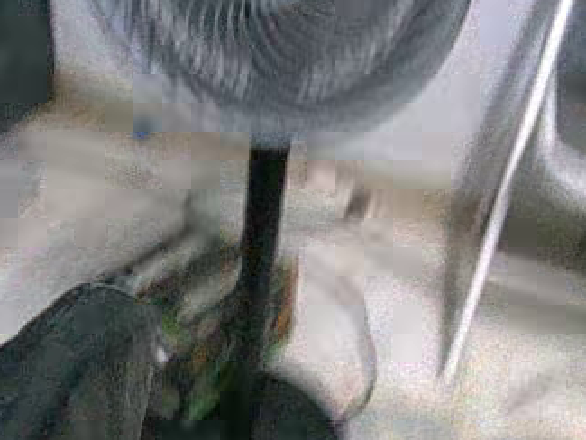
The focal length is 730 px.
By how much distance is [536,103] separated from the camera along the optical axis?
96.5 cm

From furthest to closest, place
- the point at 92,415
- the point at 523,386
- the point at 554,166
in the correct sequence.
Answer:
the point at 523,386, the point at 554,166, the point at 92,415

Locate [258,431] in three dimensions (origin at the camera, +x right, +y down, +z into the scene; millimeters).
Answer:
(-44, 275, 936)

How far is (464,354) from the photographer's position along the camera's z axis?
3.587 ft

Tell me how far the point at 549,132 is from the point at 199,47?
1.797 feet

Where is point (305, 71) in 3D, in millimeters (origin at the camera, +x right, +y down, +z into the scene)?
(9, -102, 519)

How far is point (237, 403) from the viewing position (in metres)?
0.86

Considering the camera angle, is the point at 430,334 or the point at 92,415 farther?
the point at 430,334

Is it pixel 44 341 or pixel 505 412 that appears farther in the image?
pixel 505 412

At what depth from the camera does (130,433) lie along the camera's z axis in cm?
9.2

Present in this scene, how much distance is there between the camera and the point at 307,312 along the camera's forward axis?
1.13 meters

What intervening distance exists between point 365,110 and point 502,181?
55.1 cm

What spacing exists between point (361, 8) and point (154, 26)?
14.0 centimetres

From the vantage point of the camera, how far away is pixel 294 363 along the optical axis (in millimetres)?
1054

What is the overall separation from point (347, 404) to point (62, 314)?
0.96 meters

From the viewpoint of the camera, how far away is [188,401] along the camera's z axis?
92.0cm

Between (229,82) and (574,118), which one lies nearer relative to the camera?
(229,82)

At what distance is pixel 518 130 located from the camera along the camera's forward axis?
981mm

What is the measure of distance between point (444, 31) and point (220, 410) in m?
0.63

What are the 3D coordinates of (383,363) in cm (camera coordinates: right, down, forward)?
(13.3, 21.3, 106.7)

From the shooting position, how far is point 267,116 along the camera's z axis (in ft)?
1.73

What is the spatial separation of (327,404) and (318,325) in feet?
0.53

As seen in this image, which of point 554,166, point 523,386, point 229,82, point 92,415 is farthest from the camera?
point 523,386
